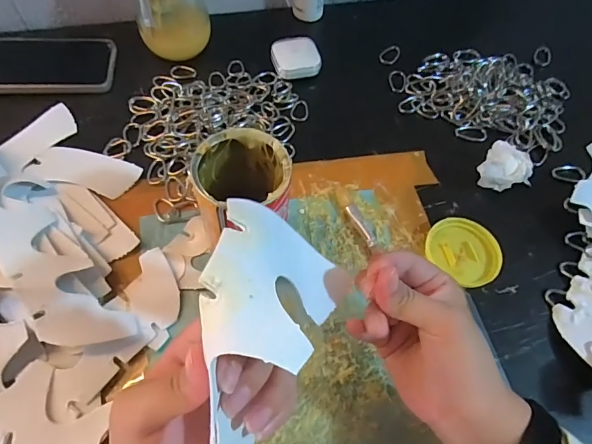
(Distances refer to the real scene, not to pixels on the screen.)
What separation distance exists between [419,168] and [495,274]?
0.414 feet

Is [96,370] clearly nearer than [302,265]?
No

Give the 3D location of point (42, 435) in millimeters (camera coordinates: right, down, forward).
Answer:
(-173, 146, 289)

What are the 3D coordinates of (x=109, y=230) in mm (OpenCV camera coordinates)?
(-163, 7, 369)

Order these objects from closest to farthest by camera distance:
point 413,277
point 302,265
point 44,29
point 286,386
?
point 286,386, point 302,265, point 413,277, point 44,29

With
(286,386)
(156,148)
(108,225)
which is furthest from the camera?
(156,148)

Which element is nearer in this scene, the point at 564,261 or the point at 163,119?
the point at 564,261

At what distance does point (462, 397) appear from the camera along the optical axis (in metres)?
0.24

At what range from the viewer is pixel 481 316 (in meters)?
0.36

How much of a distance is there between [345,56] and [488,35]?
0.662ft

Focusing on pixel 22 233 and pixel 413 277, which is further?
pixel 22 233

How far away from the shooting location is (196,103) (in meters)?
0.44

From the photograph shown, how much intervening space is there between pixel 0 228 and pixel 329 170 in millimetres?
281

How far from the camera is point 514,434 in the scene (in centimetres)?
24.0

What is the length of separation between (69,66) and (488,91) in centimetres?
50.8

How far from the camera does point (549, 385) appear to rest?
1.091 ft

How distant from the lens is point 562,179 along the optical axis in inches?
16.90

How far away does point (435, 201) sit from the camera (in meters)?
0.41

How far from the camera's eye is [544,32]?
0.54 m

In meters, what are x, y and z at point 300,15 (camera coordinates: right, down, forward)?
(0.006, -0.260, 0.534)

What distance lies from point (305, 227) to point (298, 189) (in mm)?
42

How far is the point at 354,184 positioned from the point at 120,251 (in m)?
0.22

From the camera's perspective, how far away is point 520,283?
14.75 inches
